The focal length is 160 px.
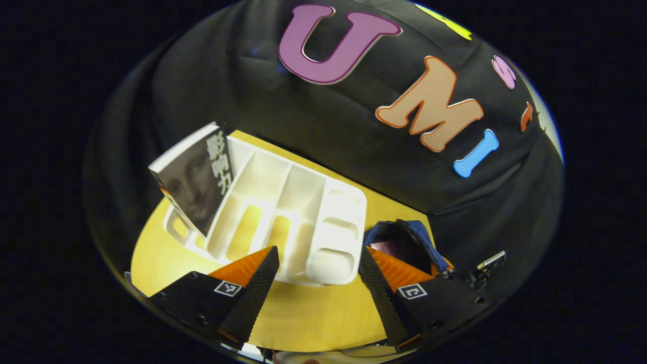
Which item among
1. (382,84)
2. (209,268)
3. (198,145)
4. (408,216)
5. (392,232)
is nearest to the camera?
(198,145)

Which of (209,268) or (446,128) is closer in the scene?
(209,268)

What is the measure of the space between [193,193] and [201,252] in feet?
0.59

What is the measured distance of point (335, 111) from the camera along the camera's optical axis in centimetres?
44.5

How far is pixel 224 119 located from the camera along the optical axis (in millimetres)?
510

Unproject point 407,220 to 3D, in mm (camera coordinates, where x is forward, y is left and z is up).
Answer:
(711, -412, -200)

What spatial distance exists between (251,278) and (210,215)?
0.919 feet

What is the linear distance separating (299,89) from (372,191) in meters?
0.56

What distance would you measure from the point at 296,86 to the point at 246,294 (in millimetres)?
511

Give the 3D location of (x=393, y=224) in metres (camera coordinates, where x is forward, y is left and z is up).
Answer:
(0.509, -0.239, -0.157)

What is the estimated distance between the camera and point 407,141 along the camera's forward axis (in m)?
0.48

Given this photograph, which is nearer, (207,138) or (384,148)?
(207,138)

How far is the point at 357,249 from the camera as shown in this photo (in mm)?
278

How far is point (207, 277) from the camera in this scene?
6.3 centimetres

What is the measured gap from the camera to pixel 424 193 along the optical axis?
2.162 feet

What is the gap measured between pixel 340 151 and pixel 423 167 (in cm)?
34.5

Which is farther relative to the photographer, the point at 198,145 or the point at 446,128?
the point at 446,128

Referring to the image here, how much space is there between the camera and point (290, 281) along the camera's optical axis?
31.6cm

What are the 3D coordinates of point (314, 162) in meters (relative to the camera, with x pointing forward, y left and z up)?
(0.656, 0.043, 0.103)

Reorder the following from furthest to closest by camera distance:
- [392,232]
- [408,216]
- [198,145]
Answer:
1. [408,216]
2. [392,232]
3. [198,145]

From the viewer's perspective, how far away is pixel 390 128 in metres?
0.46

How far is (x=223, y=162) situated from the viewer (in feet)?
0.93

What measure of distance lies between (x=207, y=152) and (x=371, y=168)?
1.827 ft
